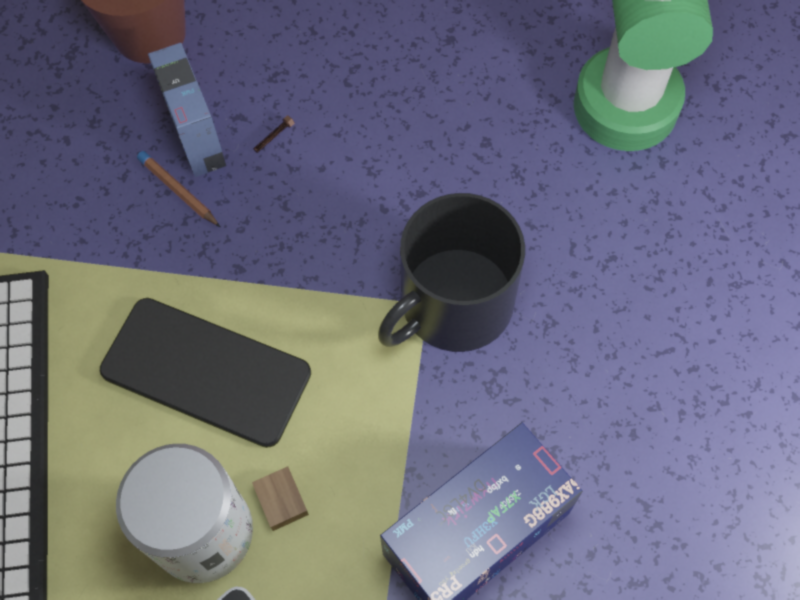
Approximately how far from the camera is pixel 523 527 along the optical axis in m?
0.71

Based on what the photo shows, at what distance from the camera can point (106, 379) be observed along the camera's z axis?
82.5cm

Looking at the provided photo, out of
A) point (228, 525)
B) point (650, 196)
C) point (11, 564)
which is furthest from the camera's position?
point (650, 196)

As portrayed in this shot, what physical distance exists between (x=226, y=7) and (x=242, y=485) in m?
0.45

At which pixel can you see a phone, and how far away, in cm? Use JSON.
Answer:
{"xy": [206, 372], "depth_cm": 82.5}

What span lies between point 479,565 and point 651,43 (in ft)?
1.29

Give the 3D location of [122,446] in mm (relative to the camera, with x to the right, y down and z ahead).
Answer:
(-211, 111, 810)

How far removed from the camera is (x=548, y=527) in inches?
29.70

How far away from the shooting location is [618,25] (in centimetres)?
78.5

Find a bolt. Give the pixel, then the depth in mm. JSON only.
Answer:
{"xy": [274, 133], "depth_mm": 913}

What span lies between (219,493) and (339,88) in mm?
407

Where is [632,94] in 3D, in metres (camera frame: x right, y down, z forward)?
(0.188, -0.166, 0.863)

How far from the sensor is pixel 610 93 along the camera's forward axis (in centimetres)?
88.0

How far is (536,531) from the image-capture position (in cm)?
71.7

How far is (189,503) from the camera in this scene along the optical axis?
68.1 centimetres

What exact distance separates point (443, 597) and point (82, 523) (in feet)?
0.92

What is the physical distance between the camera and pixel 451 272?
0.86 metres

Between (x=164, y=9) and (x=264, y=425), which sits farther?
(x=164, y=9)
